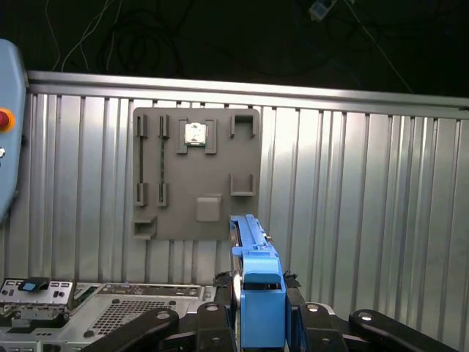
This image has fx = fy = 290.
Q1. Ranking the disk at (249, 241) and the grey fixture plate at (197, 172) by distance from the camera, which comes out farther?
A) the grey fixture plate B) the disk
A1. A

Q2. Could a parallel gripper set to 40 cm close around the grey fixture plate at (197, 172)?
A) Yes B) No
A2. A

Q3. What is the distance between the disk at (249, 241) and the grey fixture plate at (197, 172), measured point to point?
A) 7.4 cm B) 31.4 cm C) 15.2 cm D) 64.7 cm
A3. B

